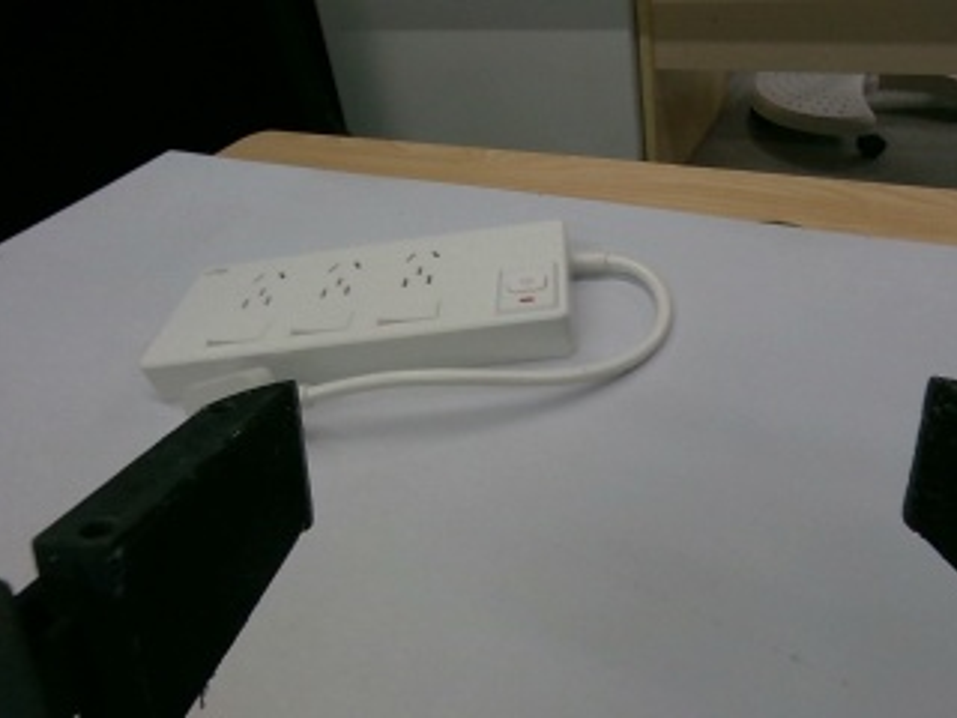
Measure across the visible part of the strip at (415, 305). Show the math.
Actual span ≈ 21.3 cm
Opposite edges: (156, 337), (569, 287)
Span in pixels = √((569 − 156)² + (337 − 287)²) = 416 px
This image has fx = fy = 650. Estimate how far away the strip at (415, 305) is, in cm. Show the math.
Distance = focal length × actual span ÷ span in pixels = 650 × 21.3 ÷ 416 = 33.3 cm
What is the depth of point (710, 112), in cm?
182.4
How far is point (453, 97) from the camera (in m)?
1.659
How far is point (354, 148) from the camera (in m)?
0.601
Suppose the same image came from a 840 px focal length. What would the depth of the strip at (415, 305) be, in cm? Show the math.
Distance = focal length × actual span ÷ span in pixels = 840 × 21.3 ÷ 416 = 43.0 cm
